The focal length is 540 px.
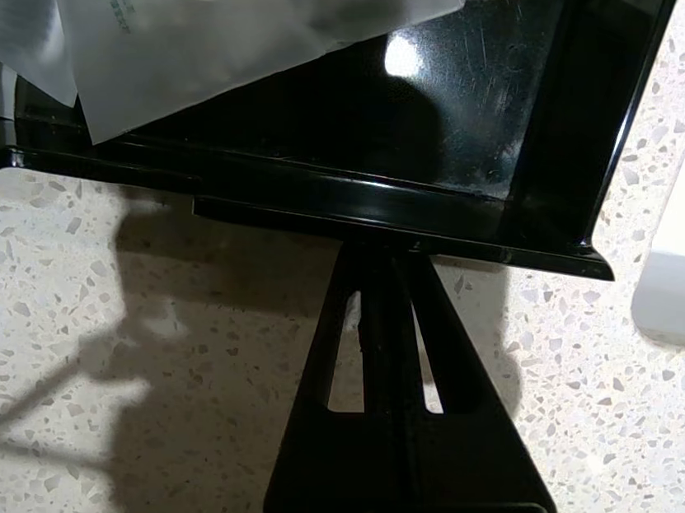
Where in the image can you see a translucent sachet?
[170, 46]

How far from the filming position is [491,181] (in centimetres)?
15.0

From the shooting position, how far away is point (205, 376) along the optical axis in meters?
0.170

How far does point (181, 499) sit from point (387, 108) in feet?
0.481

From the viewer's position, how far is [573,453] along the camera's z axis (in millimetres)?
183

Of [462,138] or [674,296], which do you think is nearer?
[462,138]

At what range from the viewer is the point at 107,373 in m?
0.168

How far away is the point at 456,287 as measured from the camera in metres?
0.163

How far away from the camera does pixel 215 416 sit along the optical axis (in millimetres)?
174

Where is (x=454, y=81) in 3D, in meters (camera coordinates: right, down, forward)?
(0.029, -0.045, 0.141)

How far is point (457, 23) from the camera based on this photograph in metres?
0.136

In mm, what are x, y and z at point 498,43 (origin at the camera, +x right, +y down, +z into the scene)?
(39, -54, 138)

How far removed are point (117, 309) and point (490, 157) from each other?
0.118 m

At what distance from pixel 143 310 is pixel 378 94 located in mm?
94

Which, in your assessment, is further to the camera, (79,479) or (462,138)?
(79,479)

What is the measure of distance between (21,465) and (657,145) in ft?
0.736

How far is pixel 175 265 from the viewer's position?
0.159m

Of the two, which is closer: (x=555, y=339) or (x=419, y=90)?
(x=419, y=90)
